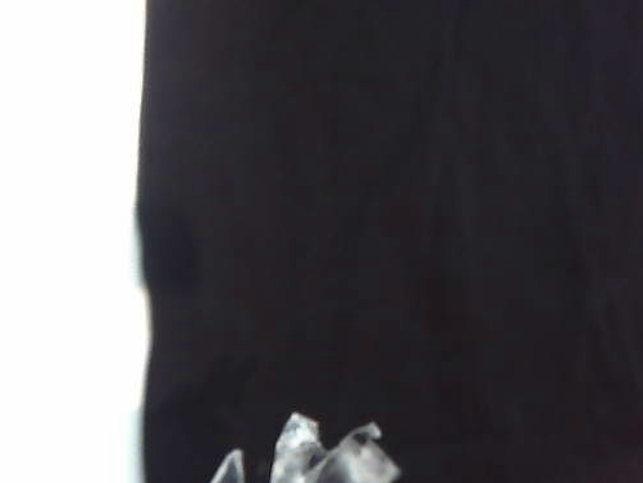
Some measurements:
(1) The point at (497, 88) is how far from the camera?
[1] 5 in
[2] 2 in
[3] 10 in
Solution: 3
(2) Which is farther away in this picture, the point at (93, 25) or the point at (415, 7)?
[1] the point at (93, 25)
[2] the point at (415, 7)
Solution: 2
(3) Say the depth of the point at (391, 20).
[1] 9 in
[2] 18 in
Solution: 1
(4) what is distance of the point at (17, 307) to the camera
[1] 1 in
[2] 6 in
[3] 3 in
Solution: 2
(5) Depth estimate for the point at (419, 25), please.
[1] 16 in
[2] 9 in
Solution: 2
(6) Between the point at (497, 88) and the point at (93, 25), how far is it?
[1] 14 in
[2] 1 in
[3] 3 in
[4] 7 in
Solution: 4
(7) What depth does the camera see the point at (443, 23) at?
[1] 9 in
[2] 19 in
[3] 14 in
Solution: 1
